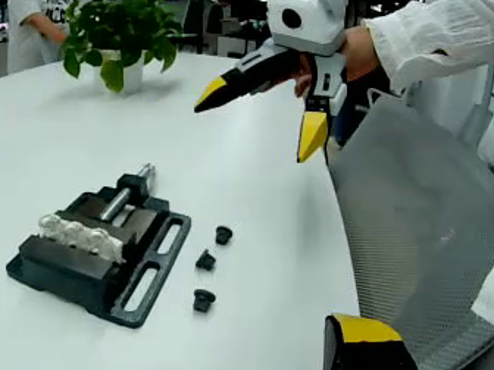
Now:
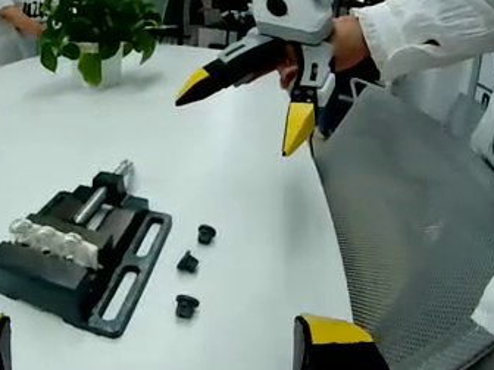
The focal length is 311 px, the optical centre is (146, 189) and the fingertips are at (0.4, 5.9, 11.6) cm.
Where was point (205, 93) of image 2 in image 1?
[222, 100]
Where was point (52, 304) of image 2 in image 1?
[76, 295]
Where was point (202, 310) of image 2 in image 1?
[218, 304]
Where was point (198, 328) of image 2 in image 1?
[214, 321]
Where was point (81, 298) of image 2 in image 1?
[105, 290]
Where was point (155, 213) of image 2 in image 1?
[175, 214]
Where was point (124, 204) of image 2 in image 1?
[146, 205]
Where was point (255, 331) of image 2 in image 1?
[270, 326]
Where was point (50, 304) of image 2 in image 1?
[75, 295]
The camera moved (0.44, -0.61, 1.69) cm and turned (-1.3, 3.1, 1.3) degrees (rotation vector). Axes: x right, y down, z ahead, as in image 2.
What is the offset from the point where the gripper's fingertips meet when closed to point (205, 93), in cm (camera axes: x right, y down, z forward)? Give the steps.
In image 1: (222, 100)
Lens distortion: small
Without the rotation = (222, 100) rotated by (1.3, -3.1, -1.3) degrees = (203, 92)
Parallax in x = 203 - 205 = -2 px, too small to triangulate
Depth by eye: about 32.1 cm
Right of the camera: about 6.4 cm
Down from the camera: about -10.4 cm
Offset = (right, down, depth) - fingertips = (6.4, -10.4, 32.1) - (0.4, 5.9, 11.6) = (6.0, -16.3, 20.5) cm
Would closing now pinch that exact spot? no
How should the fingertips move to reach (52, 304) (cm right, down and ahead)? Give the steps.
In image 1: (76, 295)
Lens distortion: too large to triangulate
Depth by eye: about 20.8 cm
Right of the camera: about -6.9 cm
Down from the camera: about 8.4 cm
Offset = (right, down, depth) - fingertips = (-6.9, 8.4, 20.8) - (0.4, 5.9, 11.6) = (-7.3, 2.5, 9.2) cm
Would closing now pinch that exact spot? no
